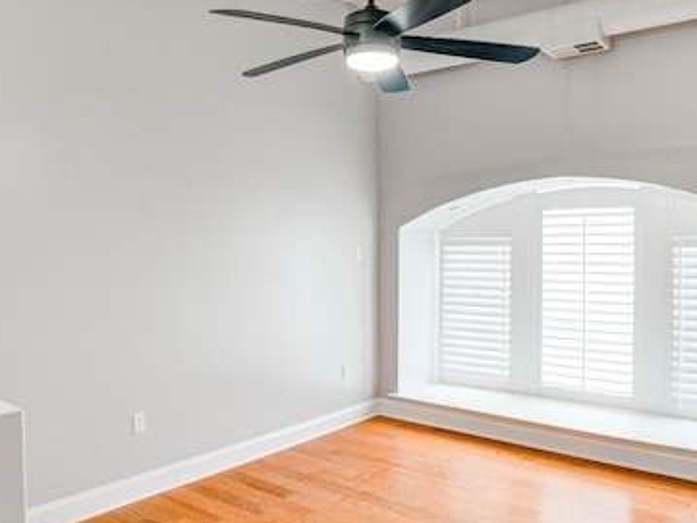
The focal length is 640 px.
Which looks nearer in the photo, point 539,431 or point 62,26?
point 62,26

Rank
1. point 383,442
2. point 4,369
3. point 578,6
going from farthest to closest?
point 383,442, point 578,6, point 4,369

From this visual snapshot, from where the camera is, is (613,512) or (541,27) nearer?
(613,512)

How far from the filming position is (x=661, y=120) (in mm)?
4028

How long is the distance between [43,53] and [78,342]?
1534mm

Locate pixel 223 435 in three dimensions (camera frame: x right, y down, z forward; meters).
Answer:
(-0.82, 1.14, 4.30)

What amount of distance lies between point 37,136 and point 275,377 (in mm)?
2243

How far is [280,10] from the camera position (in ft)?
15.3

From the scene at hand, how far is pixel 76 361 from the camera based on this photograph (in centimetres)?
353

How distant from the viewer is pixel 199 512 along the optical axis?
3.63 meters

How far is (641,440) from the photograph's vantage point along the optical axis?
415 centimetres

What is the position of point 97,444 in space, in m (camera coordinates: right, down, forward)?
(-1.38, 1.01, 3.64)

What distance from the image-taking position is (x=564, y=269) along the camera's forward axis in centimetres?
516

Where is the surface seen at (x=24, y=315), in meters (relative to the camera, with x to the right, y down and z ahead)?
(-1.63, 0.27, 3.31)

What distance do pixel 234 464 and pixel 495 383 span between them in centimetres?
243

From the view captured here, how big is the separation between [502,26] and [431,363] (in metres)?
3.06

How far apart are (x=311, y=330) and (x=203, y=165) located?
5.09 feet

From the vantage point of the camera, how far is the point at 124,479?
3.75 meters

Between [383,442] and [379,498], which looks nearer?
[379,498]

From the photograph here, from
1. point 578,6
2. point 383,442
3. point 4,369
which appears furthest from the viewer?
point 383,442

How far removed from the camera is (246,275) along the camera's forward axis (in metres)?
4.40

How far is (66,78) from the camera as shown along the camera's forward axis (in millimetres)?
3430

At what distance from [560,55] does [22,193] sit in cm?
339
